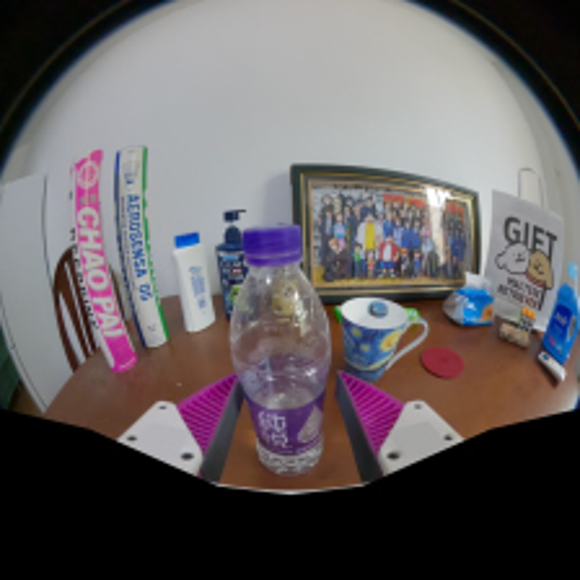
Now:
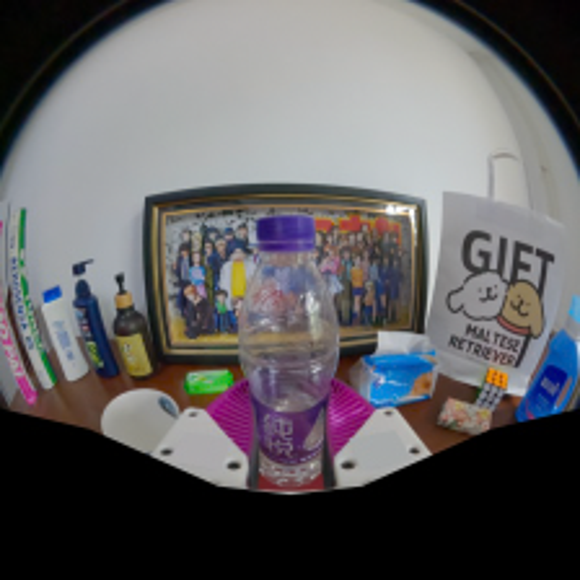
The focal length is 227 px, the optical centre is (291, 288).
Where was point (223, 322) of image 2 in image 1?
[357, 268]
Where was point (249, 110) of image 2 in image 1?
[359, 109]
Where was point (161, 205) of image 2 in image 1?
[306, 173]
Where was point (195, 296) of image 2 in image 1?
[337, 247]
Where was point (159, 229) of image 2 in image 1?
[306, 192]
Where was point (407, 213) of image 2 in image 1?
[467, 200]
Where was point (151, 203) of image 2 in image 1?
[298, 170]
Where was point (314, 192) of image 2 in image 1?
[416, 180]
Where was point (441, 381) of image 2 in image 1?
[494, 317]
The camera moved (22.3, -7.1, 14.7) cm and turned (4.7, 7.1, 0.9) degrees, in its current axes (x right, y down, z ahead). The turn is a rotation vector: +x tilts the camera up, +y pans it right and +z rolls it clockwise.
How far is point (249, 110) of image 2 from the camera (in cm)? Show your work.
Same point in image 1: (359, 109)
Lens distortion: too large to triangulate
Estimated depth ≈ 38.8 cm
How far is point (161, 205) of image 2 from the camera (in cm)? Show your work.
Same point in image 1: (306, 173)
Lens distortion: too large to triangulate
Estimated depth ≈ 36.2 cm
